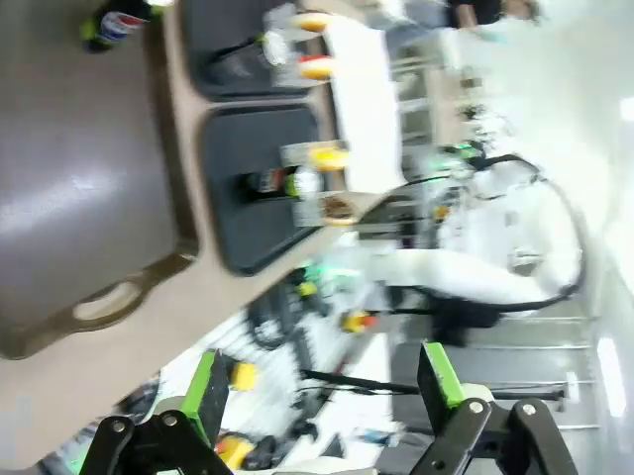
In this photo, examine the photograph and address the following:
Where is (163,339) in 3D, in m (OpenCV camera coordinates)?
(-0.194, 0.124, 0.415)

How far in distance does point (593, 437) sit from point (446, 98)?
11.521ft

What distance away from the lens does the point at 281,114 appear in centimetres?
62.5

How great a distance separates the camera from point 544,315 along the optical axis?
155.19 inches

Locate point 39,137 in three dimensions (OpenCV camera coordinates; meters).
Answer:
(-0.276, -0.104, 0.269)

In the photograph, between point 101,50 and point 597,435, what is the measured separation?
424.2 centimetres

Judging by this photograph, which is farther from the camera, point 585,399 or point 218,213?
point 585,399

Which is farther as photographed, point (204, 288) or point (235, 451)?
point (235, 451)

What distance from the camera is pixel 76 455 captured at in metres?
0.36

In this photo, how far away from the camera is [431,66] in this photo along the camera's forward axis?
228.3cm

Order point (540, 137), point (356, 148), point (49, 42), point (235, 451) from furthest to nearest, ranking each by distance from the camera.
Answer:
point (540, 137) → point (356, 148) → point (235, 451) → point (49, 42)

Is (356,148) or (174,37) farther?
(356,148)

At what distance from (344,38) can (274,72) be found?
328 millimetres

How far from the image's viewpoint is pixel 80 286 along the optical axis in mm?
318

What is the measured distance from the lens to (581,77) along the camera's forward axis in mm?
3263

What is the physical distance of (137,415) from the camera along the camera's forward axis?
0.48 metres

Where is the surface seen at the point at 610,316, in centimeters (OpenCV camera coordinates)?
(329.7, 83.5, 299.8)

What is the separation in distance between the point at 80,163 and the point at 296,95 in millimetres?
453

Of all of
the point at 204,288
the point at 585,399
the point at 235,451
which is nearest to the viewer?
the point at 204,288

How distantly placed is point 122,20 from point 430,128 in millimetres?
2501

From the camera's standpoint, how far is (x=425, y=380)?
13.0 centimetres

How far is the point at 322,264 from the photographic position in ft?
3.47

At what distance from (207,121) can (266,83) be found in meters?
0.17
